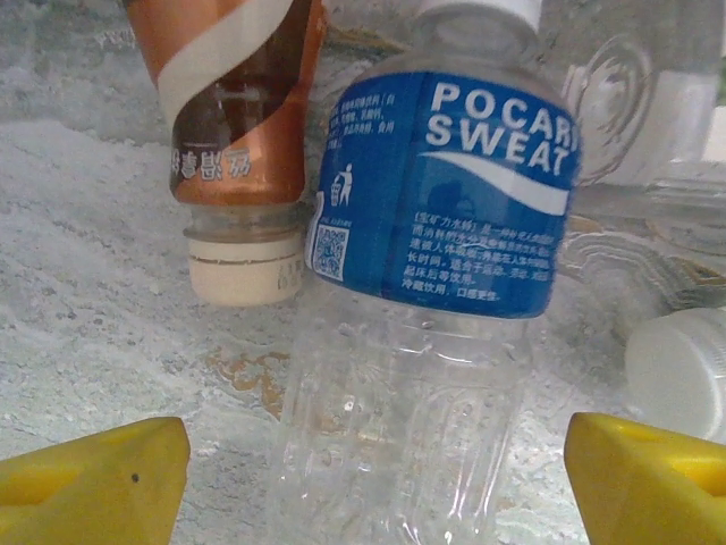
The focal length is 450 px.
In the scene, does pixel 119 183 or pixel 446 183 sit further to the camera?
pixel 119 183

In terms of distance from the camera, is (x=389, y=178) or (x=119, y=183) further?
(x=119, y=183)

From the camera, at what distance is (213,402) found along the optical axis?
0.496 feet

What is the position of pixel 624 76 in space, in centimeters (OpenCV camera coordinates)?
(8.9, -6.8, 15.3)

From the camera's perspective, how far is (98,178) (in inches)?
5.47

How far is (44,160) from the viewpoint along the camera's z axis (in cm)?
13.6

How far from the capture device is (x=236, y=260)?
11.2 centimetres

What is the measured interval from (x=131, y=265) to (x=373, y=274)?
0.298 ft

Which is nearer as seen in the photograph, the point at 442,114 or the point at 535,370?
the point at 442,114

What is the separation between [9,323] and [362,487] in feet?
0.43

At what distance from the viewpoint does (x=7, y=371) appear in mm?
143

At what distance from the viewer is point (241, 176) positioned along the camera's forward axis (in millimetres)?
104

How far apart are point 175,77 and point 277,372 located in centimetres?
9.5

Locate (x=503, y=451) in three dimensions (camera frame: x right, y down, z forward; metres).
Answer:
(0.050, 0.066, 0.165)

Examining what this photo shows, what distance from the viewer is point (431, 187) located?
9.1 centimetres

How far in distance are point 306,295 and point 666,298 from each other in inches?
5.24

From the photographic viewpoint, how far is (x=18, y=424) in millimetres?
145

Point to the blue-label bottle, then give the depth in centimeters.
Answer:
[446, 217], 9.1 centimeters
